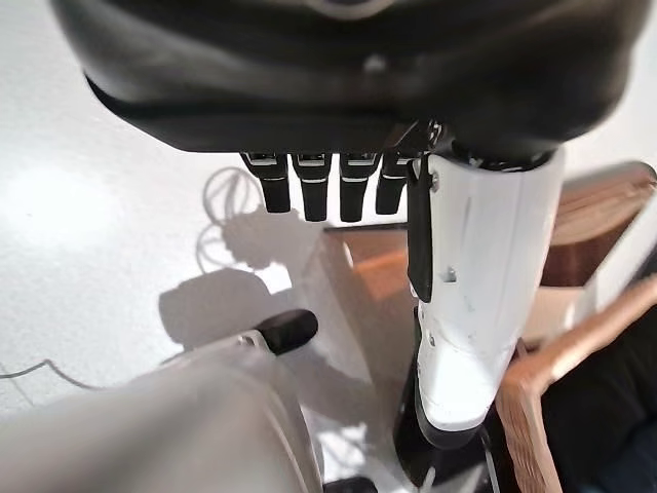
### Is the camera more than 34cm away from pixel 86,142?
Yep.

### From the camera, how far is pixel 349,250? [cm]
61.5cm.

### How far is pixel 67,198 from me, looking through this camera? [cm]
51.7cm.

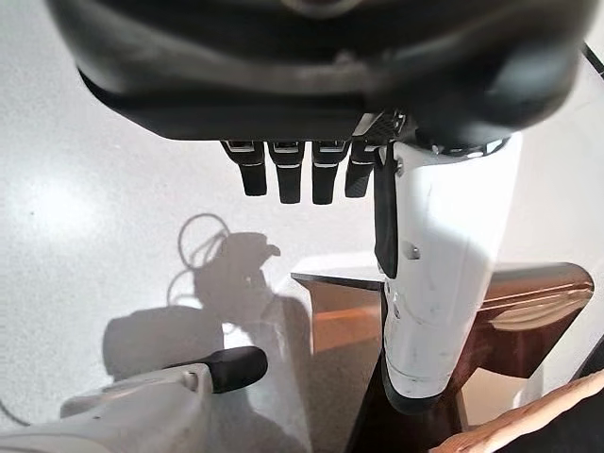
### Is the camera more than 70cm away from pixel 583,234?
Yep.

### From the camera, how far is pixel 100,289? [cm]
51.2cm.

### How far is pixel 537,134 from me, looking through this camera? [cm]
94.0cm.

